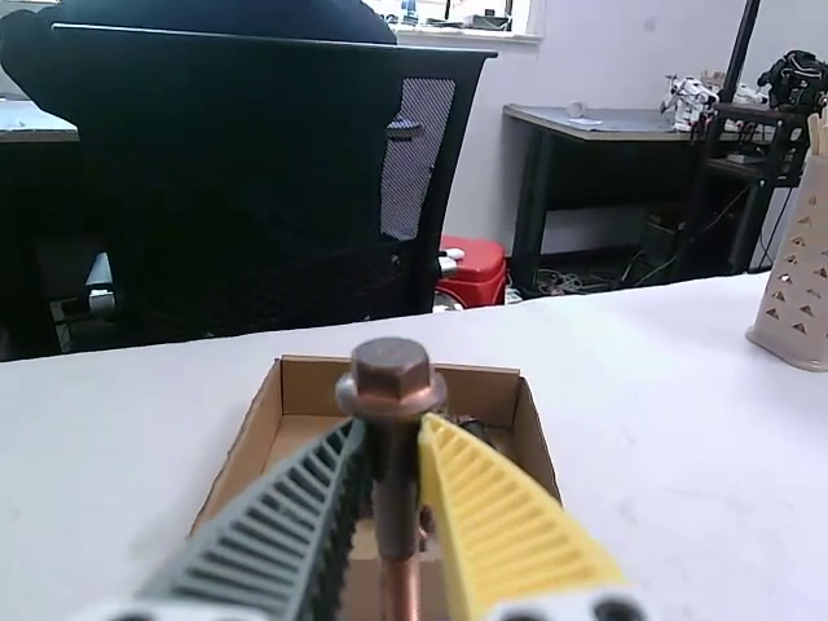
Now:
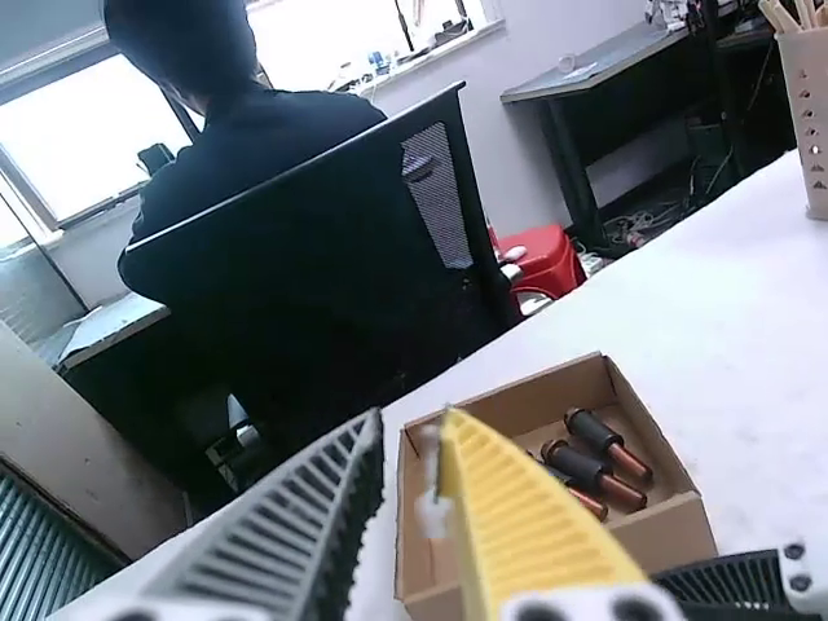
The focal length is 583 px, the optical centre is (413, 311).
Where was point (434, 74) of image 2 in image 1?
hidden
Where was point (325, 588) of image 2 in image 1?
on the gripper
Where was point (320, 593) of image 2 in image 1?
on the gripper
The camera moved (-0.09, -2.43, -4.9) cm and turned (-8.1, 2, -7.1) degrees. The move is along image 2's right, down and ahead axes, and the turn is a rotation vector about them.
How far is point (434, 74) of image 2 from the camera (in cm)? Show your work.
Match in image 1: hidden, so can't triangulate
Estimated depth ~ 204.7 cm
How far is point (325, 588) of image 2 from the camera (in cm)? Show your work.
Match in image 1: it moves with the camera, so can't triangulate
Estimated depth ~ 8.2 cm
